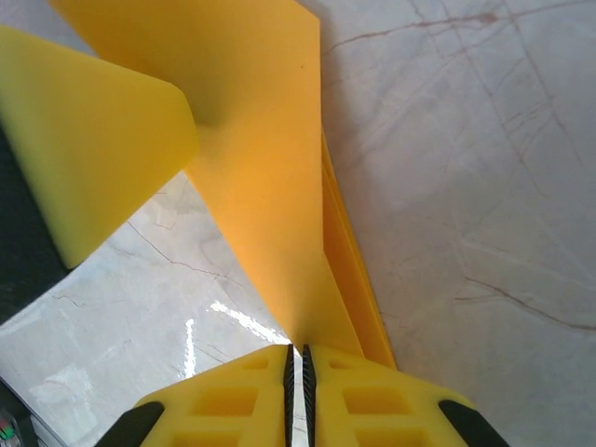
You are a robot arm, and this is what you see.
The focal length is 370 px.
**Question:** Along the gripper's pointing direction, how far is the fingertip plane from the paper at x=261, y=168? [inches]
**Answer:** 0.6

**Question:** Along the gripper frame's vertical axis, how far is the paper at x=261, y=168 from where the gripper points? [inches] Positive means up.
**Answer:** 1.8

